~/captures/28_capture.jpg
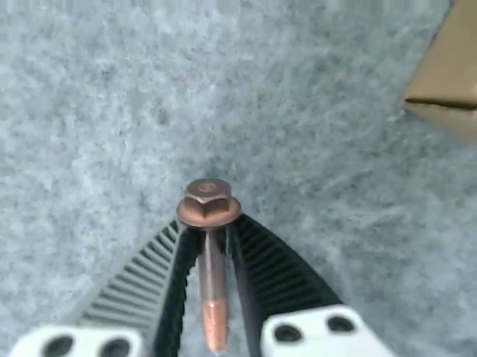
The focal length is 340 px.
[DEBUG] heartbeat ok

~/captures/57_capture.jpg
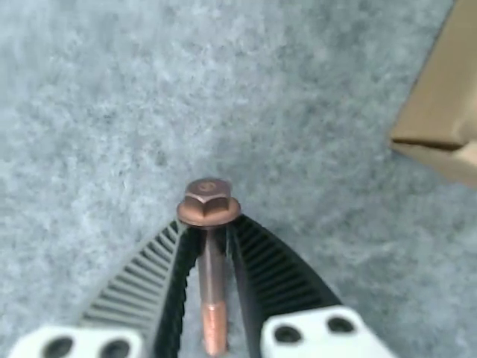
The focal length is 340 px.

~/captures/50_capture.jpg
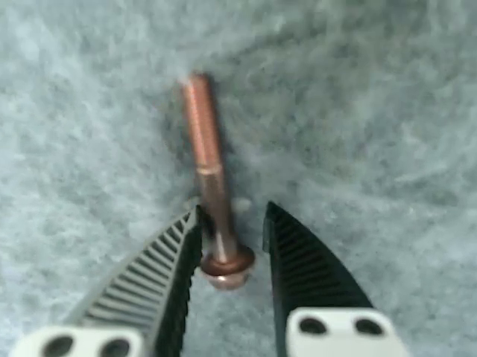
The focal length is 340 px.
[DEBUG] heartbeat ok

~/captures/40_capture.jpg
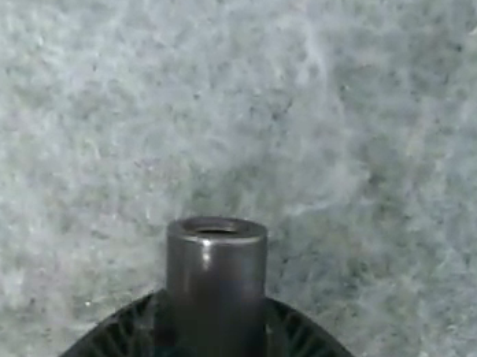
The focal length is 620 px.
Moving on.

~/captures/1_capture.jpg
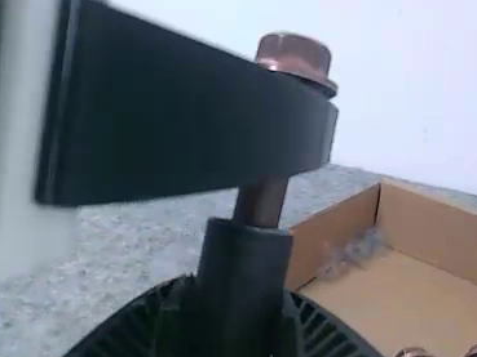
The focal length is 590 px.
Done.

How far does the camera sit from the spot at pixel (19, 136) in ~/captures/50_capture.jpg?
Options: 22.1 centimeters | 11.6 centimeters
11.6 centimeters
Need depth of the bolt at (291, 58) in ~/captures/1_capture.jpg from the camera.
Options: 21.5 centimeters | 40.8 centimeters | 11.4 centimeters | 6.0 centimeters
11.4 centimeters
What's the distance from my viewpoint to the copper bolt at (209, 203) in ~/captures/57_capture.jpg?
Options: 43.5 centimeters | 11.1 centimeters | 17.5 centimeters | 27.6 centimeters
11.1 centimeters
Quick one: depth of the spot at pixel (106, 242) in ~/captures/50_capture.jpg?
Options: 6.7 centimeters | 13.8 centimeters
13.8 centimeters
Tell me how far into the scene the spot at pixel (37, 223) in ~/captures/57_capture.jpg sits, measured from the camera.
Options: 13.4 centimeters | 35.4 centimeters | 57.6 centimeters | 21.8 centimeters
13.4 centimeters
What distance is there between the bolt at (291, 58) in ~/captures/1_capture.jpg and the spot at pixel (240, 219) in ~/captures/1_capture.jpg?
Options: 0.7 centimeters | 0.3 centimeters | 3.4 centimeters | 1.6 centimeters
3.4 centimeters
